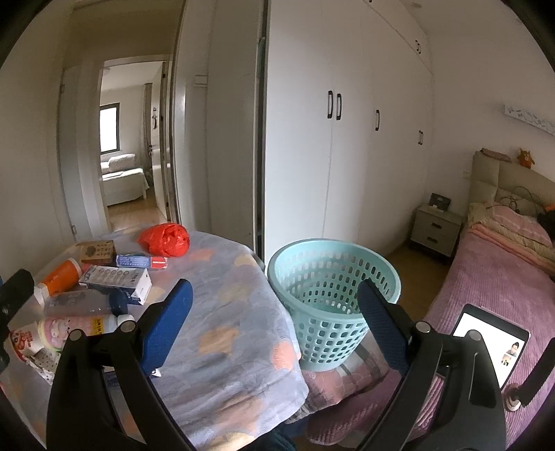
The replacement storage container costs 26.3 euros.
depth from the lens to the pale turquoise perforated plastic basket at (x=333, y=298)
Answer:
540 millimetres.
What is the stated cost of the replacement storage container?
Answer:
The replacement storage container costs 26.3 euros.
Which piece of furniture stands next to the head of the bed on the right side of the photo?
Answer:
A small nightstand
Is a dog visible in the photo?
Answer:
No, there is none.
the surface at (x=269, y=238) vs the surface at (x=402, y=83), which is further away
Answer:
The surface at (x=402, y=83).
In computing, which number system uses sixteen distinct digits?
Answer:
Hexadecimal
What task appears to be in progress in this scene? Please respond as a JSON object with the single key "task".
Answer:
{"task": "handling or tidying assorted household items"}
